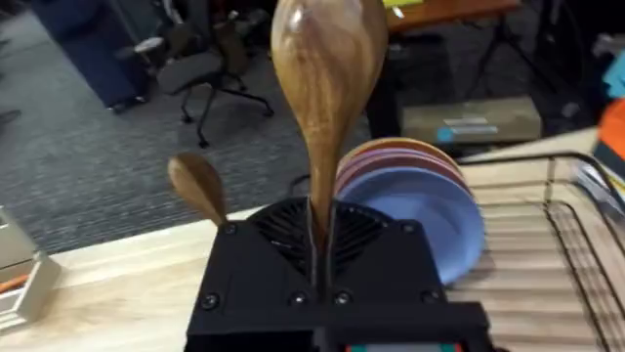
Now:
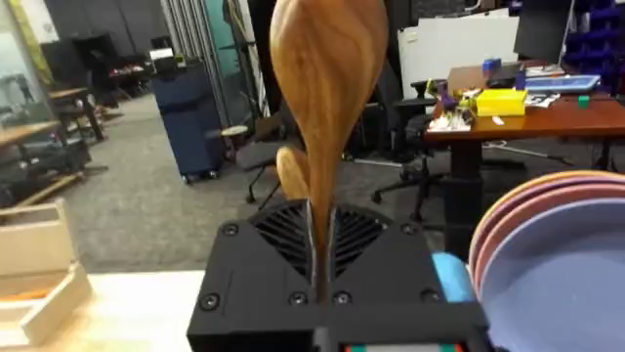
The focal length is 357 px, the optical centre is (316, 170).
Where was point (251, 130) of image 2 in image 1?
[166, 42]
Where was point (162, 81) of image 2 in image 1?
[42, 3]
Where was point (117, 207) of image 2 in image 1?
[50, 153]
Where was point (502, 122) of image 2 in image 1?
[402, 14]
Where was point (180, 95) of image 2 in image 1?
[71, 17]
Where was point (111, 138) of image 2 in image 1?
[9, 73]
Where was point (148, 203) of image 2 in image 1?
[82, 143]
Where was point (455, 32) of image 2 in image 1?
out of view
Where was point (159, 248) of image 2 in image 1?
[110, 187]
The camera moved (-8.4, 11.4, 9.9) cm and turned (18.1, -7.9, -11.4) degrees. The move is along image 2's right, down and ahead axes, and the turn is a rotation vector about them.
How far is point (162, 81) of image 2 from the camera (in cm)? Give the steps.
In image 1: (42, 3)
Lens distortion: small
Without the rotation = (42, 3) rotated by (-18.1, 7.9, 11.4) degrees = (156, 97)
Disparity in y = 97 - 81 = 16 px
Pixels from centre = 97 - 170 = -73 px
Depth = (focal length × move down - pixels from centre × move ahead) / disparity = (357 × 11.4 - (-73) × 9.9) / 16 = (4069.8 - (-722.7)) / 16 = 4792.5 / 16 = 299.5 cm
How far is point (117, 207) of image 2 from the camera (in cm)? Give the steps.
In image 1: (50, 153)
Lens distortion: small
Without the rotation = (50, 153) rotated by (-18.1, 7.9, 11.4) degrees = (114, 219)
Disparity in y = 219 - 207 = 12 px
Pixels from centre = 219 - 170 = 49 px
Depth = (focal length × move down - pixels from centre × move ahead) / disparity = (357 × 11.4 - 49 × 9.9) / 12 = (4069.8 - 485.1) / 12 = 3584.7 / 12 = 298.7 cm
